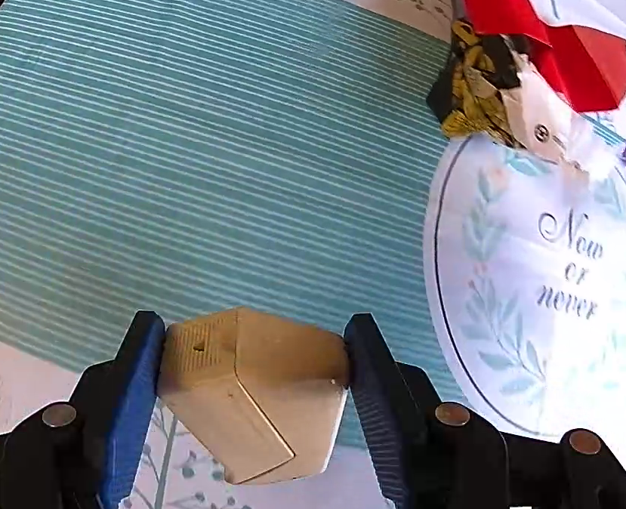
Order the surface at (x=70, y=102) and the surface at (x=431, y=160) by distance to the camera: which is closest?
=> surface at (x=70, y=102)
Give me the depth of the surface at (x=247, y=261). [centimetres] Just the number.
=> 20.7
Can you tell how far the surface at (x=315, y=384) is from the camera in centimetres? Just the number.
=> 10.4
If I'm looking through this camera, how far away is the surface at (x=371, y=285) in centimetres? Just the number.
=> 22.1
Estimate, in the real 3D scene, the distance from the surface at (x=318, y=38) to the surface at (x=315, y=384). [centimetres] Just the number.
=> 20.4
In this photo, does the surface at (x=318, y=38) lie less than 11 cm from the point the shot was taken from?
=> no
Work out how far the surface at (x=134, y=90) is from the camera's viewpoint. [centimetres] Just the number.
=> 20.8
